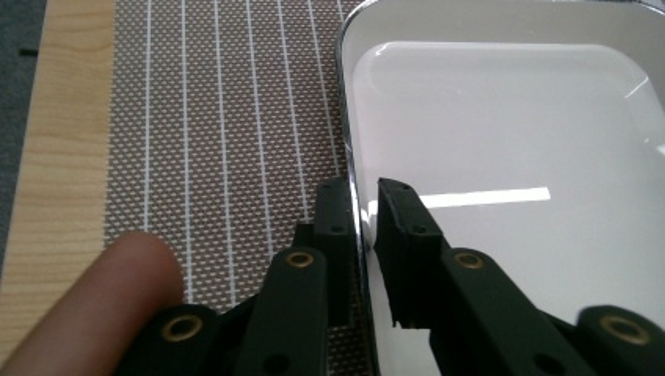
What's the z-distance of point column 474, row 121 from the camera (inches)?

4.9 in

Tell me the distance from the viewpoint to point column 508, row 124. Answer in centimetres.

12.6 cm

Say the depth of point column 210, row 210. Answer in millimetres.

112 mm

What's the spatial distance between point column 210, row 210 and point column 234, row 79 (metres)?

0.051 m

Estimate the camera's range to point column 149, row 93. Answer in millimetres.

122 mm

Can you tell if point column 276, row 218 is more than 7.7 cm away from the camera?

Yes

